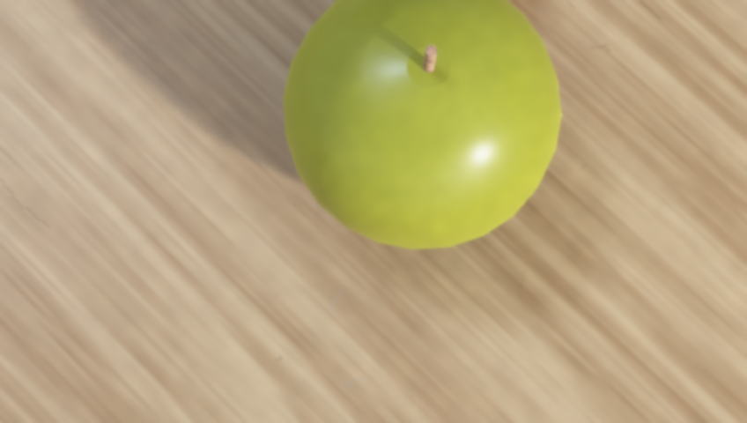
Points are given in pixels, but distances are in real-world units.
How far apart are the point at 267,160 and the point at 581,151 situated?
86mm

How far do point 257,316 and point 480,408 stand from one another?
63mm

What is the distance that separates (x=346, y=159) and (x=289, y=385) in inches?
2.82

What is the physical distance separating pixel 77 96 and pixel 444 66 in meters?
0.116

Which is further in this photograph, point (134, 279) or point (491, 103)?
point (134, 279)

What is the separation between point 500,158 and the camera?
0.273 metres

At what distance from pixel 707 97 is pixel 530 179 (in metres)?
0.078

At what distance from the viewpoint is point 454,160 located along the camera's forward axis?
0.884 feet

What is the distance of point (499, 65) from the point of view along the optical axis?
272mm

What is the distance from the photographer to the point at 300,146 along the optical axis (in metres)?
0.284

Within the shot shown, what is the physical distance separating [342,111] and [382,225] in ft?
0.096

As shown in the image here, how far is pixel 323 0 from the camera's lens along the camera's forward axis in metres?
0.340

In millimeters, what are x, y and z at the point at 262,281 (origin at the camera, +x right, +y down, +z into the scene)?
(-29, 19, 321)

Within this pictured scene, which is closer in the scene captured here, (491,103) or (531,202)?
(491,103)

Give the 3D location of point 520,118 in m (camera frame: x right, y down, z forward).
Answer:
(0.033, -0.021, 0.274)

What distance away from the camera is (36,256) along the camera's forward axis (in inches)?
12.66

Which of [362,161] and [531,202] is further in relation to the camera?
[531,202]

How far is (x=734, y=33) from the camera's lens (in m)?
0.339

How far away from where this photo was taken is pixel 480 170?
0.272 metres

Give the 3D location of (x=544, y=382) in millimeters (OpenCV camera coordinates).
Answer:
(45, 44, 315)

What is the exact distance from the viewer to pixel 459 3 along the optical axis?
27.7 cm
